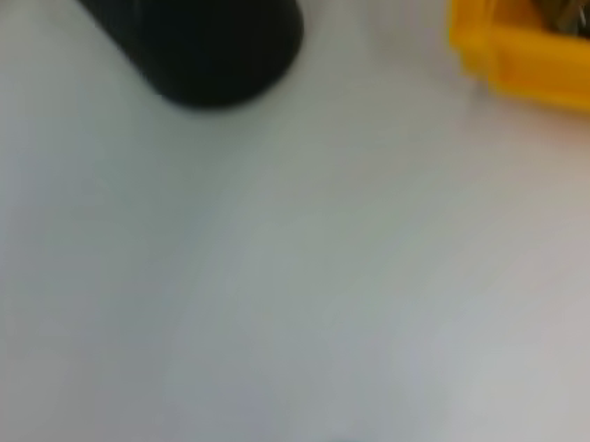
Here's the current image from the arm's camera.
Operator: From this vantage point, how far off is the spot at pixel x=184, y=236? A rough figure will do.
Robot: around 361 millimetres
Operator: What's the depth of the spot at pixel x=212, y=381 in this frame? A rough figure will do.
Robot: around 336 millimetres
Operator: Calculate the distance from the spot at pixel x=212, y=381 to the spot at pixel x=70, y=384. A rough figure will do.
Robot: around 61 millimetres
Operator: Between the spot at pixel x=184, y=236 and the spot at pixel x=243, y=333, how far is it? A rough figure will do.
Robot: around 51 millimetres
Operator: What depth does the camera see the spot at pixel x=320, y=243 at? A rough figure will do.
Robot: around 345 millimetres
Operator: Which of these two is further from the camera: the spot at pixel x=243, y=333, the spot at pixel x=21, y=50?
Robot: the spot at pixel x=21, y=50
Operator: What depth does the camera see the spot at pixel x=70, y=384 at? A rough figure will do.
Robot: around 350 millimetres
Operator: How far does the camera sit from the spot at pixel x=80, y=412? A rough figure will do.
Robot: around 345 millimetres
